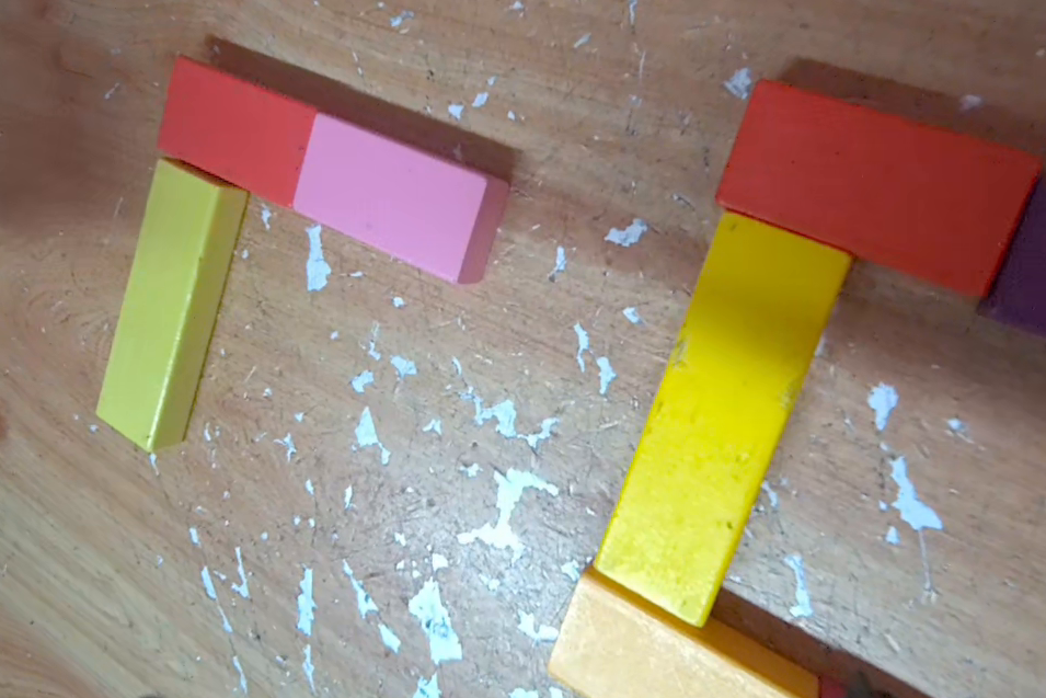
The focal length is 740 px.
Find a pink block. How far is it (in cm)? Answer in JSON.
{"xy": [404, 201], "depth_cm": 20.7}
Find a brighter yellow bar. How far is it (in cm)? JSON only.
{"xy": [769, 273], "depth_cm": 17.0}
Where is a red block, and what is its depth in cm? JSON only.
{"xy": [900, 191], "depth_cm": 15.8}
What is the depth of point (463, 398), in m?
0.219
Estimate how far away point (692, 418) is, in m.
0.177
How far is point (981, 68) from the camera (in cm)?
16.4
